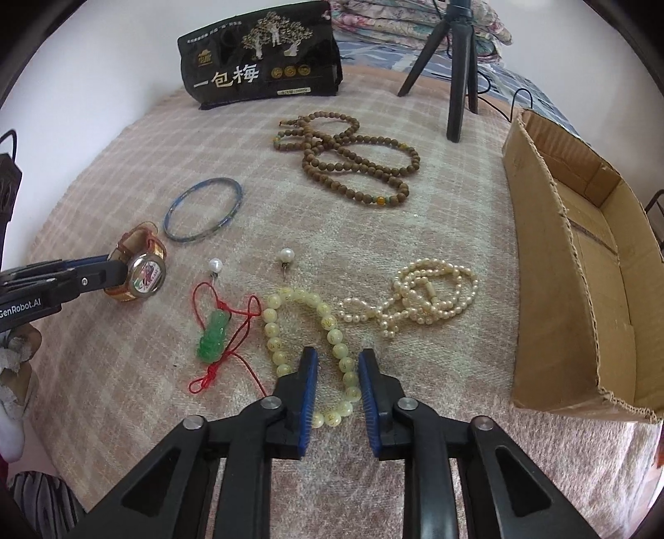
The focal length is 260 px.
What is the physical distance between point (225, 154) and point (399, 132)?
176mm

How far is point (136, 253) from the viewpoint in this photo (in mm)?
157

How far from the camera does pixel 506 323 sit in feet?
0.407

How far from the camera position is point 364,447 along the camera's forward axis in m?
0.101

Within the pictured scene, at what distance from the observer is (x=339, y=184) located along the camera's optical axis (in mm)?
169

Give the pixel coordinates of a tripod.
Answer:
(456, 70)

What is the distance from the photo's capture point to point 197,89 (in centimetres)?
25.9

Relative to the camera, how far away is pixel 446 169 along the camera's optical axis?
7.35 inches

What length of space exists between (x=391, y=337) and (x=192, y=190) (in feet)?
0.650

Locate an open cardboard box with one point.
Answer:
(581, 265)

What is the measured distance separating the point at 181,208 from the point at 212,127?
0.153m

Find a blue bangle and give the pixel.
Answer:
(203, 213)

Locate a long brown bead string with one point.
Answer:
(353,162)

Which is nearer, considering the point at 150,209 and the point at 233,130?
the point at 150,209

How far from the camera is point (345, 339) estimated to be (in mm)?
126

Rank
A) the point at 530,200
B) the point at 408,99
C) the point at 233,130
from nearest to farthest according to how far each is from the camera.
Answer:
the point at 530,200, the point at 233,130, the point at 408,99

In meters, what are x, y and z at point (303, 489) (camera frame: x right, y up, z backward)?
(-0.014, -0.095, -0.092)

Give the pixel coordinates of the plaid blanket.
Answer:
(124, 174)

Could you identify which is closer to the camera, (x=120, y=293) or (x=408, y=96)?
(x=120, y=293)

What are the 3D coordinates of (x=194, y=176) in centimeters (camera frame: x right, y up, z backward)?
(-13.1, 10.5, -19.8)

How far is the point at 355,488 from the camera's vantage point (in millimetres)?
92

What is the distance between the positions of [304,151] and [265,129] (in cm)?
8.2

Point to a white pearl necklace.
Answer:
(423, 297)
